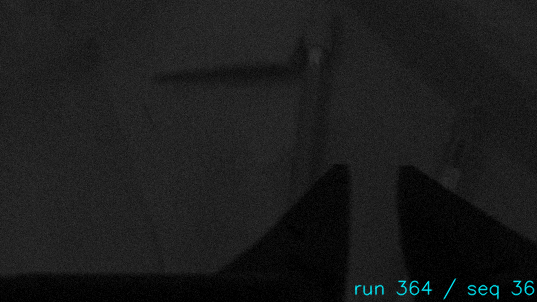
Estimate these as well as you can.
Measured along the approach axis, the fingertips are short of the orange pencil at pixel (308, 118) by 5.7 centimeters.
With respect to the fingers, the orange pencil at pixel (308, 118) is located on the left.
